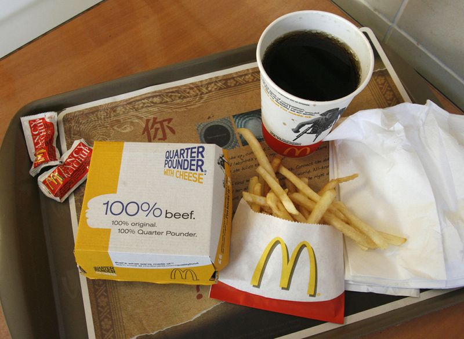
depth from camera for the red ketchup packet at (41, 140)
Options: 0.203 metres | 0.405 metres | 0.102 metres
0.405 metres
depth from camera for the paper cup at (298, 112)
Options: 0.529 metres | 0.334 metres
0.334 metres
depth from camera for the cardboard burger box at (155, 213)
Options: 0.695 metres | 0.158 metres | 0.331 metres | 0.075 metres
0.331 metres
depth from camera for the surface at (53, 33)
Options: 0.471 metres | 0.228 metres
0.471 metres
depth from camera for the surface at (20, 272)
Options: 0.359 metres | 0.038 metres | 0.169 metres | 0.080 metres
0.359 metres
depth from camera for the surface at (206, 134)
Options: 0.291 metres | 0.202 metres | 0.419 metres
0.419 metres
